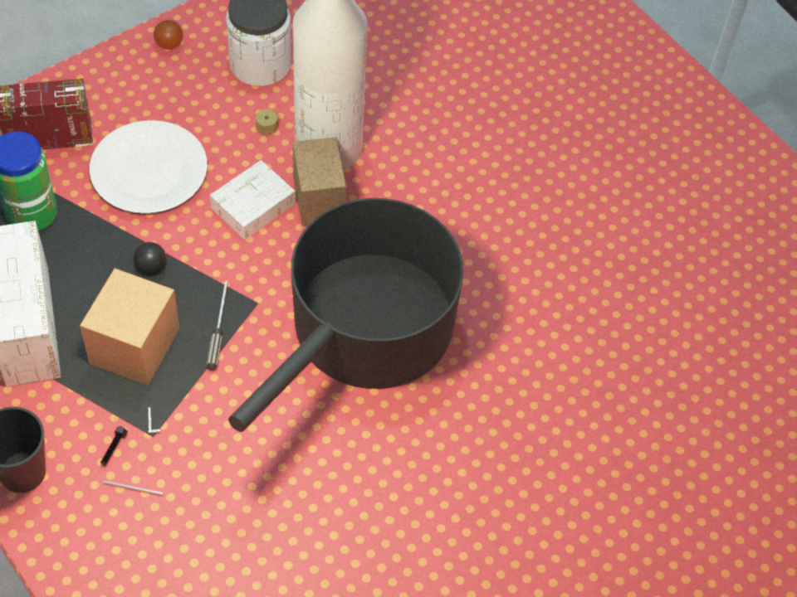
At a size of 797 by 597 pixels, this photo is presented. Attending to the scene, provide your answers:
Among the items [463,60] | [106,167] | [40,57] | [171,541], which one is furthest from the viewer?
[40,57]

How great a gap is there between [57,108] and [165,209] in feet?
0.608

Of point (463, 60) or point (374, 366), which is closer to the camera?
point (374, 366)

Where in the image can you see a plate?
(148, 167)

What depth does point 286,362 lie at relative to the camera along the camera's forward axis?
1.659 metres

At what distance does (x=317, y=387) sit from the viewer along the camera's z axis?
1.788 m

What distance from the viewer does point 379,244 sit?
73.71 inches

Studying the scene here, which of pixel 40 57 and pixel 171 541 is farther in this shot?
pixel 40 57

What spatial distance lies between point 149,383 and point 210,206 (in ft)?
0.879

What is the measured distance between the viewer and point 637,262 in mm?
1907

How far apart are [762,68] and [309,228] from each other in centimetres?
165.6

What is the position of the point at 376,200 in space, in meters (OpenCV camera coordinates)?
(-0.026, -0.117, 1.799)

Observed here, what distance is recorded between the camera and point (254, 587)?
1649 millimetres

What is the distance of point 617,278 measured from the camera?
1.893 m

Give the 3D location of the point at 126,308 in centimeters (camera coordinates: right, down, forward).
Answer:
(-31.2, 1.1, 173.3)

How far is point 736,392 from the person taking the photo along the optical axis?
181.1cm

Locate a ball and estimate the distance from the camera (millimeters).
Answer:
[168, 35], 2033 millimeters

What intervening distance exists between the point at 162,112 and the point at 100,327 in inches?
15.81

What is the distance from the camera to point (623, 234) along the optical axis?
1930 mm
